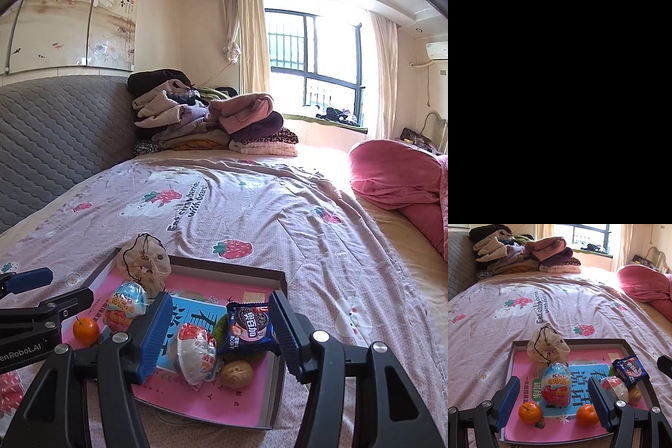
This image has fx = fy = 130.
Q1. Tell me the distance from the viewpoint to the tray at pixel (626, 348).
A1. 0.318 metres.

Q2. Is it the case that the bed sheet at pixel (478, 336) is closer to the camera than point (482, 296)? True or false?
A2. True.

Q3. Estimate the distance from the camera to point (605, 268).
A3. 2.529 metres.

Q4. How far does point (496, 385) lie from the point of view of this shot?
A4. 0.225 metres.

Q5. Let me know the depth of point (510, 283).
A5. 0.675 metres.

Q6. What is the distance between the bed sheet at pixel (478, 336) and the tray at pixel (626, 348), measured point to point?
A6. 0.432 metres.

Q7. Compute the depth of point (557, 406) in camera coordinates.
A7. 0.204 metres.

Q8. Please identify which of point (592, 439) and point (589, 325) is nearest the camera.
A8. Point (592, 439).

